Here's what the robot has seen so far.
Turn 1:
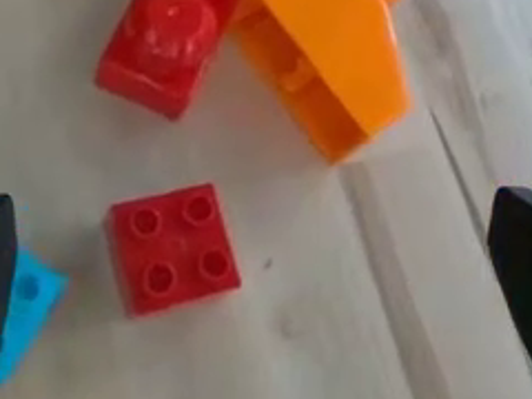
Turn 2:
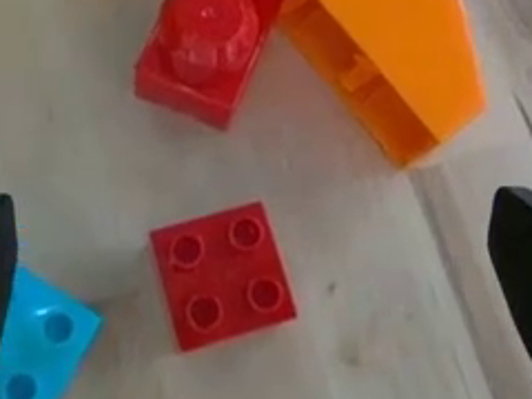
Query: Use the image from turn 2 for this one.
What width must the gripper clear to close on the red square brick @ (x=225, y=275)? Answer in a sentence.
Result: I'd put it at 31 millimetres.
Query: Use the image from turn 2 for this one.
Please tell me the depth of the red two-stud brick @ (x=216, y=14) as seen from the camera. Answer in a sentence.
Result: It's about 192 millimetres away.
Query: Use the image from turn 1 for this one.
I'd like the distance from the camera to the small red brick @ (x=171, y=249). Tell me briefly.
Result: About 205 millimetres from the camera.
